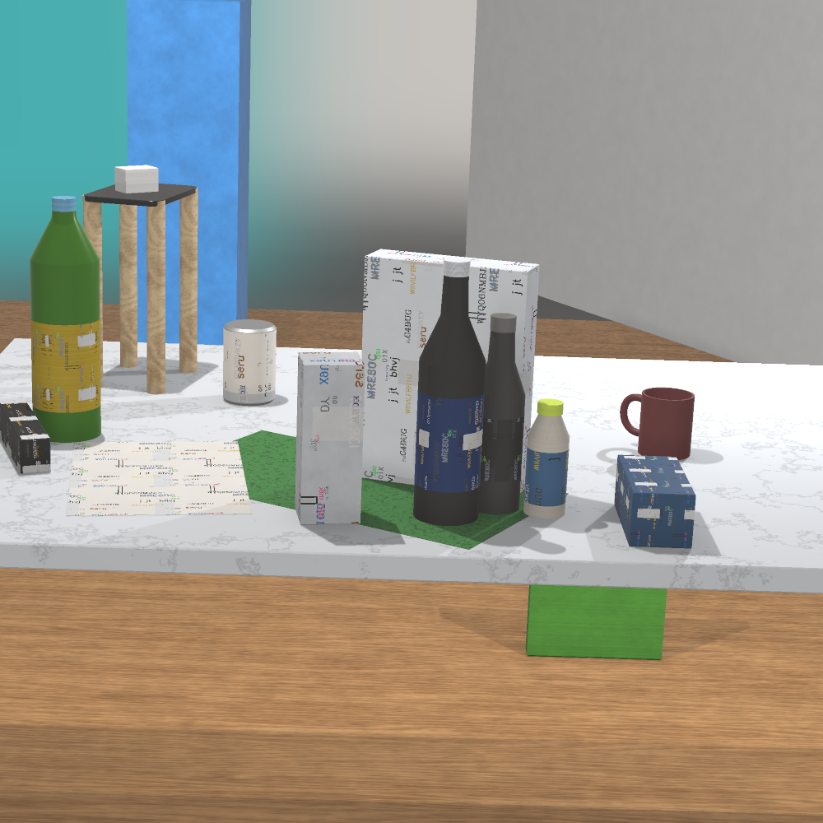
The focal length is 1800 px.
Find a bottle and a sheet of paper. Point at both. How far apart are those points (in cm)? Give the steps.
Bottle: at (450, 410), depth ≈ 201.7 cm
Sheet of paper: at (157, 479), depth ≈ 218.2 cm
Gap across the image ≈ 36.2 cm
Depth gap = 218.2 - 201.7 = 16.5 cm
Distance = √(gap across the image² + depth gap²) = √(36.2² + 16.5²) = 39.8 cm
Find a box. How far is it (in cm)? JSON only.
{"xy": [25, 437], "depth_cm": 218.4}
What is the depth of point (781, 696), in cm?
346.9
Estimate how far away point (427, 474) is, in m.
2.046
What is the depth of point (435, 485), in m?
2.044
